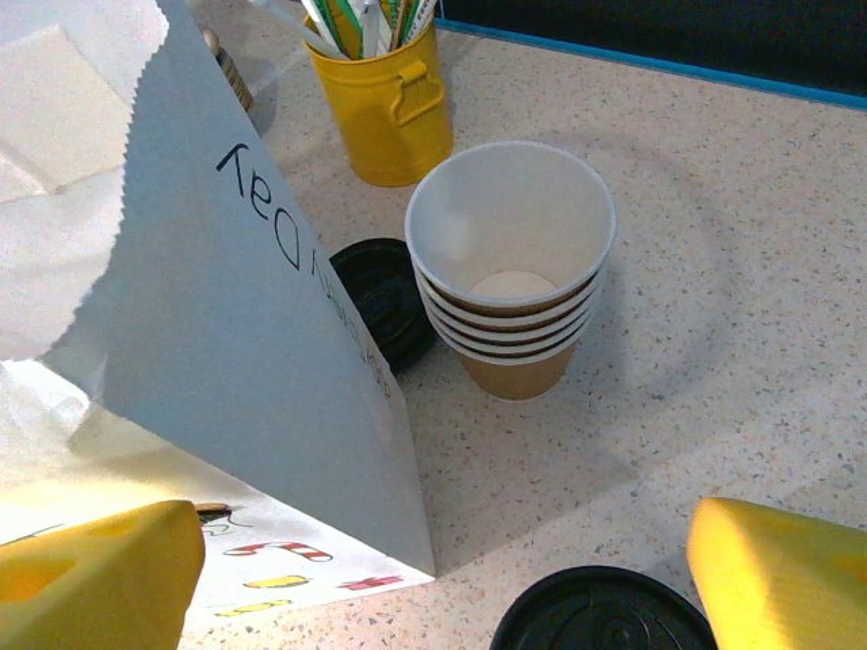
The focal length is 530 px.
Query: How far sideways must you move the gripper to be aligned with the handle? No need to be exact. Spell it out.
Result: Left: fifteen millimetres
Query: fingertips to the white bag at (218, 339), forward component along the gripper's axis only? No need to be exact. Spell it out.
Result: Twenty-six millimetres
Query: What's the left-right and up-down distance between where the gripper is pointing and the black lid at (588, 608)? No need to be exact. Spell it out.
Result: Right: fifty-two millimetres, down: ninety-seven millimetres
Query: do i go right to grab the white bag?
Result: No
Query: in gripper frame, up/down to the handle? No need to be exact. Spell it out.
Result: Up: seventy-two millimetres
